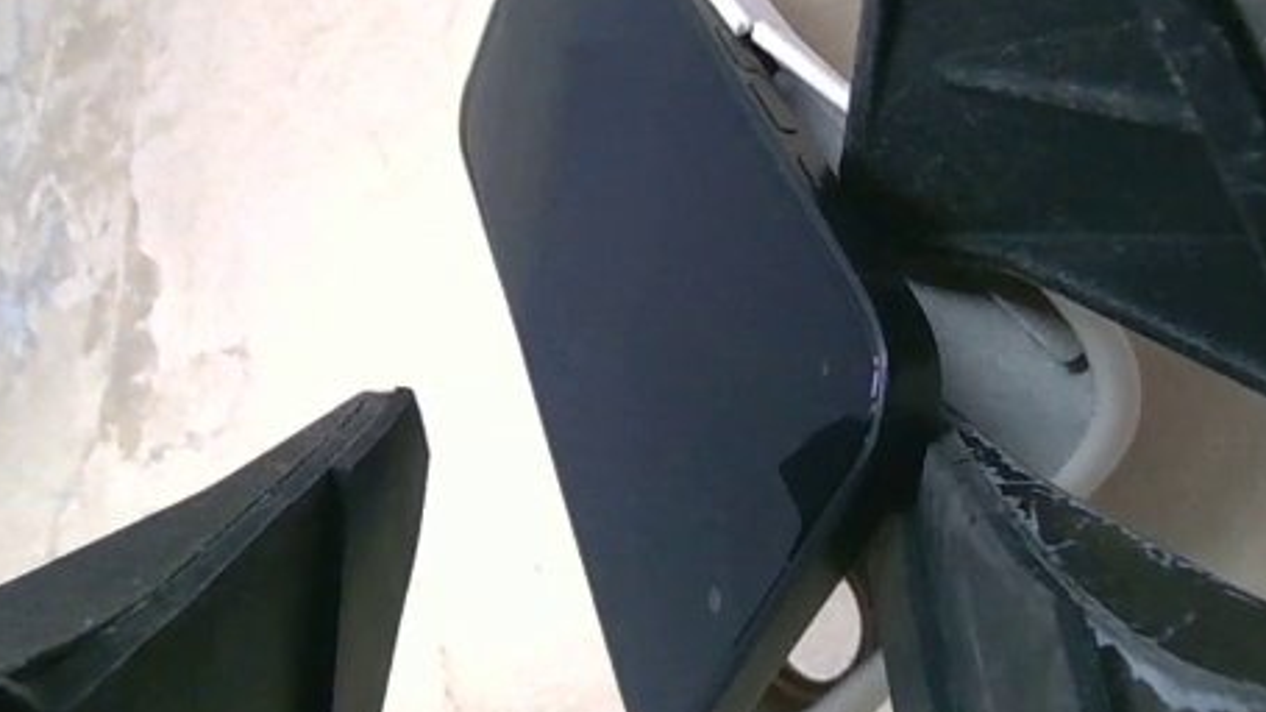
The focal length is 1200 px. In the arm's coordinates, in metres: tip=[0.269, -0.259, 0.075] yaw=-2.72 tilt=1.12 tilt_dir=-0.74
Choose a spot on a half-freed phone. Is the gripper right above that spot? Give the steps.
Half-freed phone: pixel (663, 285)
Spot straight below the gripper: (675, 410)
Error right in the picture ~ -0.005 m
Error up in the picture ~ 0.016 m
Picture right, in the arm's axes = (cos(yaw), sin(yaw)) = (cos(-2.72), sin(-2.72)) = (-0.912, -0.409)
Picture up, in the arm's axes = (-sin(yaw), cos(yaw)) = (0.409, -0.912)
Move = error right * picture right + error up * picture up = -0.005 * (-0.912, -0.409) + 0.016 * (0.409, -0.912) = (0.011, -0.013) m
Target = tip + move = (0.269, -0.259) + (0.011, -0.013) = (0.280, -0.272) m
Length of the move = sqrt(0.011**2 + (-0.013)**2) = 0.017 m
Lined up (within 0.02 m)? 0.017 < 0.02, so yes
